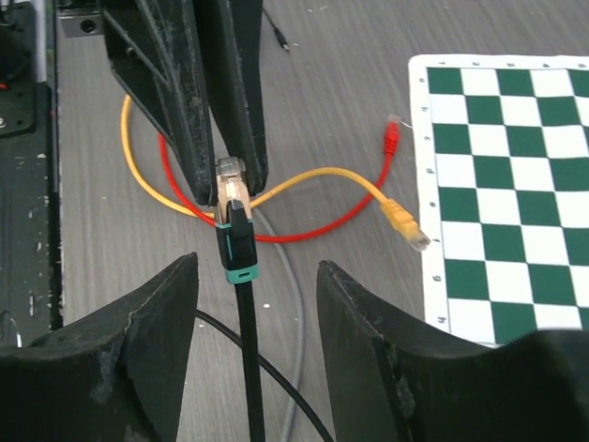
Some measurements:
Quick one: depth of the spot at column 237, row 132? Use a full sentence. The camera is separated from the spot at column 237, row 132 by 13.4cm.
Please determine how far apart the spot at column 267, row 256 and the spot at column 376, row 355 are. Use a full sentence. The spot at column 267, row 256 and the spot at column 376, row 355 are 32.2cm apart.
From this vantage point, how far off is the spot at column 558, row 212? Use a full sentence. The spot at column 558, row 212 sits 40.7cm from the camera.
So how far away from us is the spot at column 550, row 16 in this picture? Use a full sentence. The camera sees the spot at column 550, row 16 at a depth of 49.6cm.
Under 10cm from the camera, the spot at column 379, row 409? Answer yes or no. yes
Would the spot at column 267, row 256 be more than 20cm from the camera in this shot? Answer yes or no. yes
